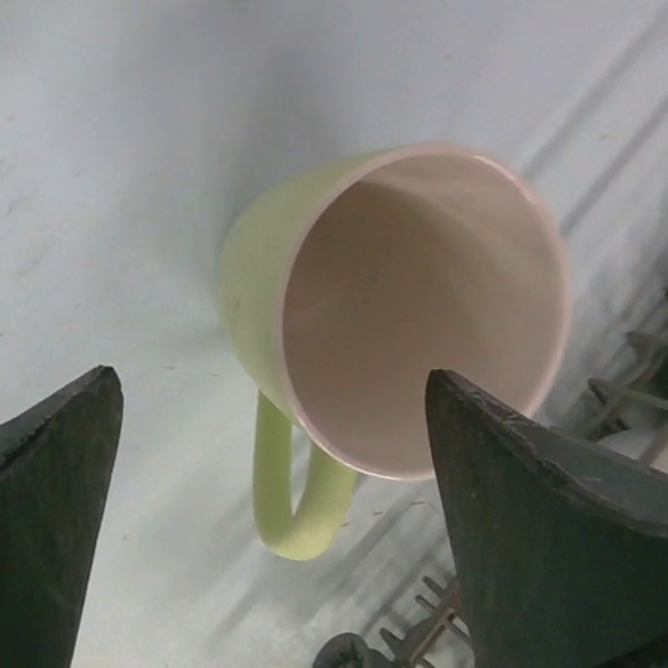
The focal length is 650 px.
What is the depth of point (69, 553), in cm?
11.5
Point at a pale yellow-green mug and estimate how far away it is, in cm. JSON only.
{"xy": [403, 323], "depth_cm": 21.0}
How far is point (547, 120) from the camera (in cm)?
27.3
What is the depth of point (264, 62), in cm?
23.2
